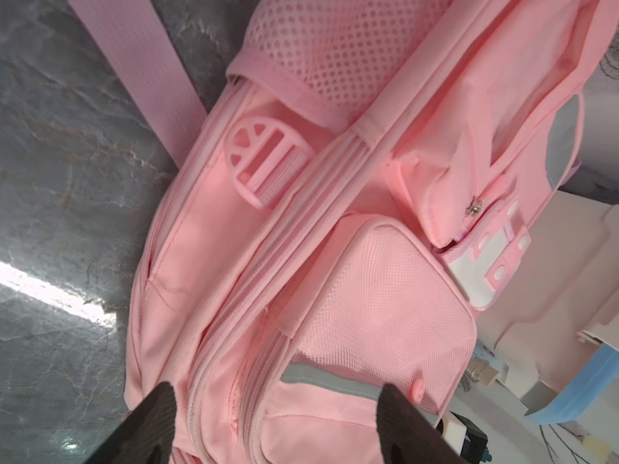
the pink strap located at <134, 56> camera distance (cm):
11.1
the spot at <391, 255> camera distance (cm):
16.3
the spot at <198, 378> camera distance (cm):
12.5
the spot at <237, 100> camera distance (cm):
11.4
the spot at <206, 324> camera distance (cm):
12.5
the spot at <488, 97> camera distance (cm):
14.3
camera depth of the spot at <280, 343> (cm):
14.1
